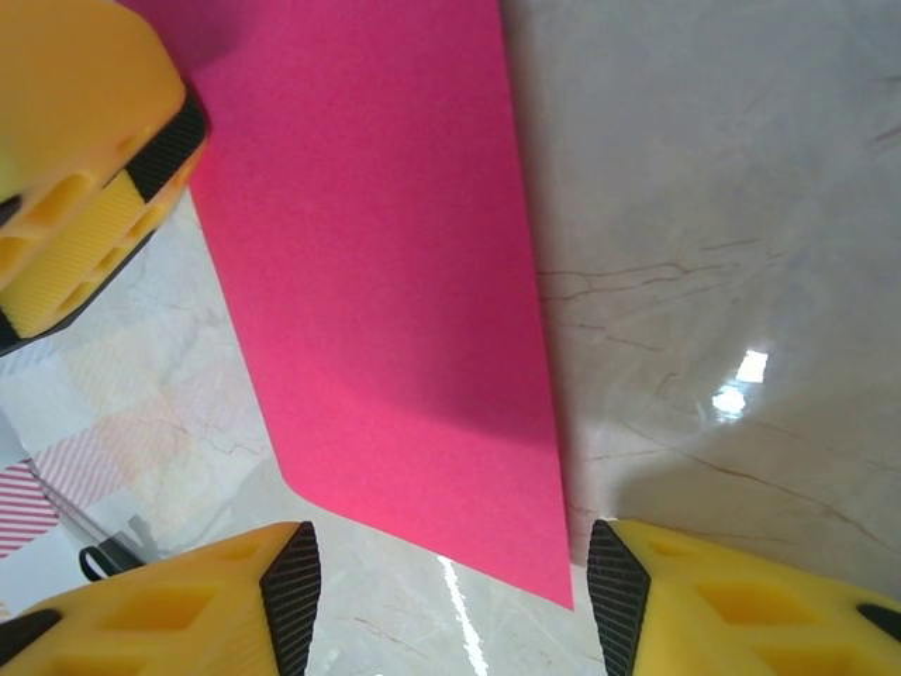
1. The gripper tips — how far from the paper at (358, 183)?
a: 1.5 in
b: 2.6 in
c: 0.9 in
b
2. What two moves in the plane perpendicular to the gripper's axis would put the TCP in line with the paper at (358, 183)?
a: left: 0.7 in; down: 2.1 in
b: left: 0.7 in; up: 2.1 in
b
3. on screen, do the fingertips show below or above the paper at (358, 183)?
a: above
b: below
b
